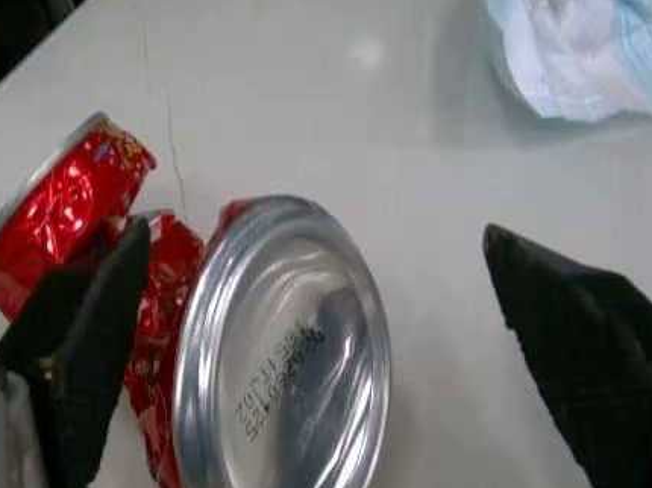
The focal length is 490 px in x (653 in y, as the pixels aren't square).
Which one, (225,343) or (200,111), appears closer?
(225,343)

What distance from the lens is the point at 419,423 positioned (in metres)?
0.125

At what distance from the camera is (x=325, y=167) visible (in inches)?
7.45

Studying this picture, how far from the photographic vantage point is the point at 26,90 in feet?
0.833

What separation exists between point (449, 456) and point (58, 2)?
191.2cm

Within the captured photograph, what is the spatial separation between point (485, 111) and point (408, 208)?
55mm

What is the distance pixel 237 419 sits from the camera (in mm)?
82

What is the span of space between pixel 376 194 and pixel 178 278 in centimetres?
7.7

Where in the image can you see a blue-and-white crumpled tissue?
(589, 12)

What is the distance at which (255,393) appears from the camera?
0.086 metres

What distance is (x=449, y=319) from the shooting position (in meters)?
0.144

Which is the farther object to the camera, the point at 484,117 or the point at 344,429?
the point at 484,117

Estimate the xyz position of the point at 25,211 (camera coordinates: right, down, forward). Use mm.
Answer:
(-78, -6, 118)

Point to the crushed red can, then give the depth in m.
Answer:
[225, 346], 0.080 m

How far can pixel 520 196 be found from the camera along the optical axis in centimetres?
17.2

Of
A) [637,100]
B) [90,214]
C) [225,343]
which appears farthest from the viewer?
[637,100]

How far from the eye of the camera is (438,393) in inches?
5.12

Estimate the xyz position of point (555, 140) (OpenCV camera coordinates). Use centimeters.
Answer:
(8.2, -2.8, 18.9)

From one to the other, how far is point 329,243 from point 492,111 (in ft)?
0.425
